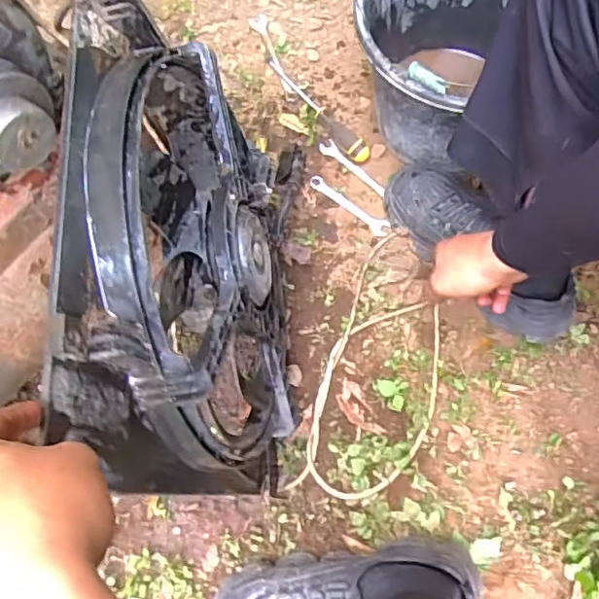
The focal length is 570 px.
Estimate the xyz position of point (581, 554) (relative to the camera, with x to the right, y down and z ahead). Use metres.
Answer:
(0.326, 0.295, 0.657)

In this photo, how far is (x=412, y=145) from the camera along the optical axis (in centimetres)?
78.1

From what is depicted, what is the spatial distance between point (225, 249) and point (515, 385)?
447mm

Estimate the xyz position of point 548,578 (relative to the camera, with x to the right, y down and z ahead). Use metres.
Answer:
(0.287, 0.321, 0.654)

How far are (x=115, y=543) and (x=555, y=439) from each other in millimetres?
558

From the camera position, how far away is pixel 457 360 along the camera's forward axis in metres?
0.74

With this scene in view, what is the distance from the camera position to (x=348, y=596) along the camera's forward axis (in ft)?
1.89

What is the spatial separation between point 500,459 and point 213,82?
54.8 centimetres

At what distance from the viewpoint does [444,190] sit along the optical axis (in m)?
0.76

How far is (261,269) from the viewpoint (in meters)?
0.56

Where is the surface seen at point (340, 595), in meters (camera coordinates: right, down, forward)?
(0.042, 0.303, 0.582)

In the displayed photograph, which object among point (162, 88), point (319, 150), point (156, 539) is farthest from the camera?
point (319, 150)

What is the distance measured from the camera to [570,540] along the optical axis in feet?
2.17

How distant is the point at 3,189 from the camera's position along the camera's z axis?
20.28 inches

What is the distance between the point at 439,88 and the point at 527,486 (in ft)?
1.59

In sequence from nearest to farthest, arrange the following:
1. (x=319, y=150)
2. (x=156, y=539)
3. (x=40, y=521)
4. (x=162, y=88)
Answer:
1. (x=40, y=521)
2. (x=162, y=88)
3. (x=156, y=539)
4. (x=319, y=150)

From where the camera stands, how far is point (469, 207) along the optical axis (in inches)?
29.31

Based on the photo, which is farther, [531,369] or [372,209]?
[372,209]

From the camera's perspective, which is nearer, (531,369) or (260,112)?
(531,369)

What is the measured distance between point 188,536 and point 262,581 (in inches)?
4.60

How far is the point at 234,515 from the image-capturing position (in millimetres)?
707

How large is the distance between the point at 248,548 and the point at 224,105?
0.51 meters

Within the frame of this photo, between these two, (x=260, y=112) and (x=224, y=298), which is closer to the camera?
(x=224, y=298)
